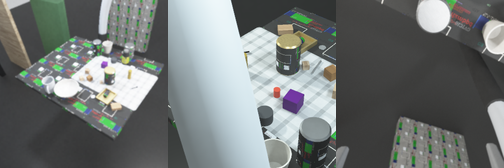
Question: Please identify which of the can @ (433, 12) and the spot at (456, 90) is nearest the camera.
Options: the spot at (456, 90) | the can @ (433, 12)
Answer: the can @ (433, 12)

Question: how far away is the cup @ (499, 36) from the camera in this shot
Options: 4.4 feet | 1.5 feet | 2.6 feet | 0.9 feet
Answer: 1.5 feet

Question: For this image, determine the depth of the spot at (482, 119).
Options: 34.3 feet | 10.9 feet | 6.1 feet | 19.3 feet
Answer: 6.1 feet

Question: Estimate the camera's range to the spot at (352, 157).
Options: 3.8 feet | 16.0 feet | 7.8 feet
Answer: 7.8 feet

